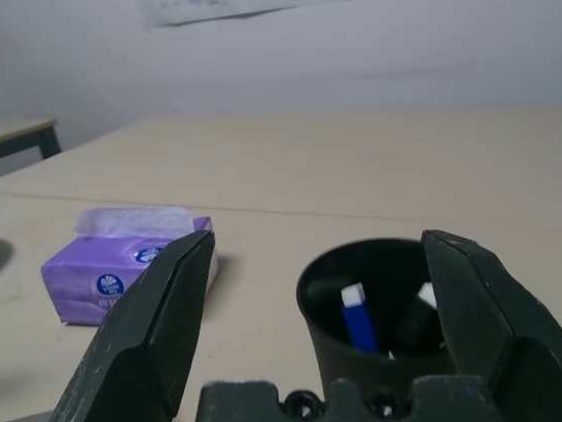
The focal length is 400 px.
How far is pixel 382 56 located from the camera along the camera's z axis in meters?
1.158

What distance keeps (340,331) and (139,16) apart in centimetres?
146.9

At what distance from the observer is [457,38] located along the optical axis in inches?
42.44

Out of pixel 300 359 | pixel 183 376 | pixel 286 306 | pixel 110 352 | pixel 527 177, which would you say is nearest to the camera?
pixel 110 352

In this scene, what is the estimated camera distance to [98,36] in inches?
57.65

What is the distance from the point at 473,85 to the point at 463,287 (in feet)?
3.890

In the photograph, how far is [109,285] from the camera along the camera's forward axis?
1.060 feet

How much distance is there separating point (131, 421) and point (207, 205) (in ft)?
1.626

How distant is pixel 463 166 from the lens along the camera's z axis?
596mm

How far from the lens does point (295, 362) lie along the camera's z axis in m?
0.287

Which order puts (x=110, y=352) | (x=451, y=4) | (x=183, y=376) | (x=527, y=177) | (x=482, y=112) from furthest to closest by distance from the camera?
(x=451, y=4)
(x=482, y=112)
(x=527, y=177)
(x=183, y=376)
(x=110, y=352)

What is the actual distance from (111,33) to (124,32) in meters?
0.060

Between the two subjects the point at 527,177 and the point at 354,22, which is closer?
the point at 527,177

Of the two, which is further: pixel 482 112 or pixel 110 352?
pixel 482 112

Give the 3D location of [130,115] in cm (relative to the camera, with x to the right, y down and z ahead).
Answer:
(-59.0, -37.5, 157.6)

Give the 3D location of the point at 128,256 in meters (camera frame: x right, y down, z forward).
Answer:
(-0.124, 0.037, 0.326)

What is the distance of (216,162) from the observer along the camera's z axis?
74.2 cm

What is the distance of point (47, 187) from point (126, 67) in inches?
36.25

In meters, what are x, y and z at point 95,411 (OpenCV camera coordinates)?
(-0.032, 0.034, 0.068)

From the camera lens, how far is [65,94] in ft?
5.376

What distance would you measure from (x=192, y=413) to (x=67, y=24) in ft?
5.431

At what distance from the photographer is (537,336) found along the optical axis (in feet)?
0.255

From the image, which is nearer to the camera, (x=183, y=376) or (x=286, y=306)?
(x=183, y=376)
